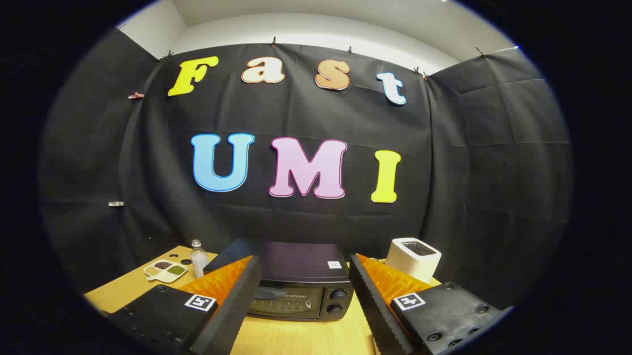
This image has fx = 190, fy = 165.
Q1. Can you tell if the black box-shaped metal toaster oven seen at x=293, y=280 is more than 20 cm away from the camera?
A1. Yes.

Q2. Looking at this photo, is the surface at x=316, y=125 farther from the camera than the small cream-coloured divided dish seen at x=165, y=270?
A2. Yes.

Q3. Determine whether the surface at x=252, y=176 is positioned at a distance of less than 40 cm from the camera.
A3. No.

Q4. How much distance separates the camera from the white boxy slot toaster seen at x=414, y=258?
A4. Around 46 cm.

Q5. I wonder if the surface at x=418, y=235 is further away from the camera than the surface at x=224, y=104.
A5. Yes.

Q6. What depth would a depth sensor at the camera report for the surface at x=224, y=185?
A6. Around 78 cm.

